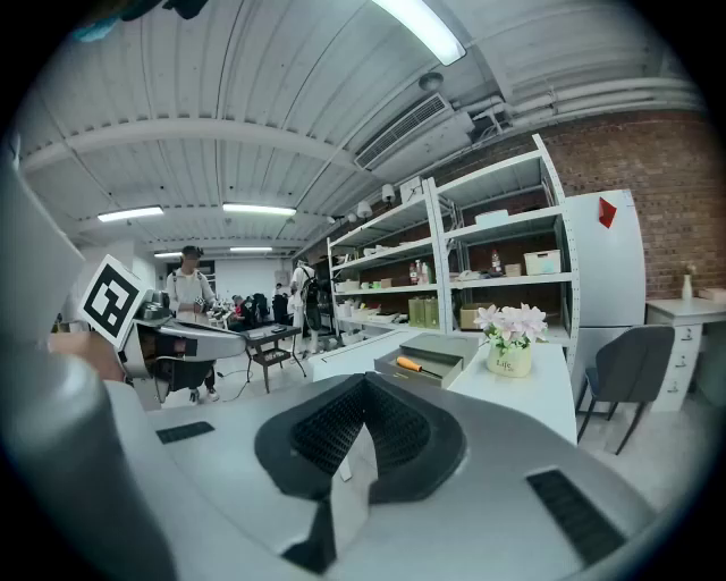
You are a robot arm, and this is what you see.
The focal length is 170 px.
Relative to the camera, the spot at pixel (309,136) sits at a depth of 62.3 in.
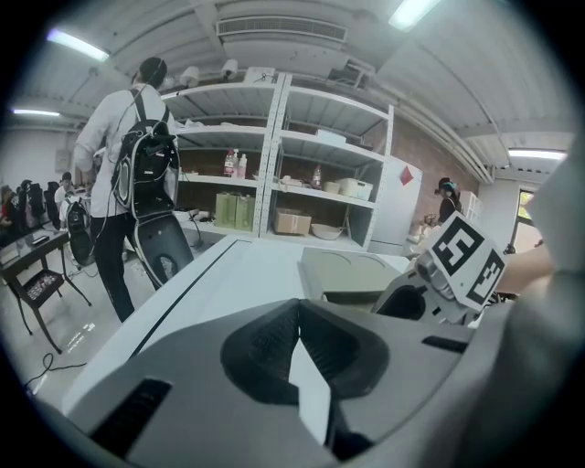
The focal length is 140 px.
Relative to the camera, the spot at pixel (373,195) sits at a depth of 45.1 in.
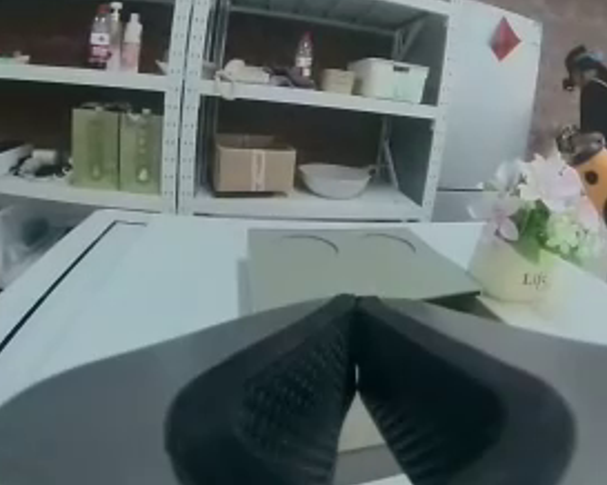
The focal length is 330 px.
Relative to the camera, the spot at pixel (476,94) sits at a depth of 48.0 in.
